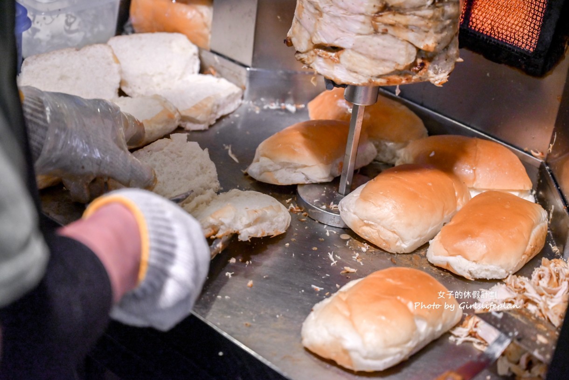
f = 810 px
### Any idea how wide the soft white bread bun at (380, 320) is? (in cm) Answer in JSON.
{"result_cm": 7.7}

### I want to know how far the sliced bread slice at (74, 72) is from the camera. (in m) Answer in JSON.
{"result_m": 1.019}

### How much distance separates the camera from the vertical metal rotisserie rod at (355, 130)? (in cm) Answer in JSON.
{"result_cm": 83.2}

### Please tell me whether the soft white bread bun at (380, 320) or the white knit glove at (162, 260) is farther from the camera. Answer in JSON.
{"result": "soft white bread bun"}

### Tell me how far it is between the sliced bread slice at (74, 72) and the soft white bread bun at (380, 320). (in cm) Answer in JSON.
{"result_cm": 55.8}

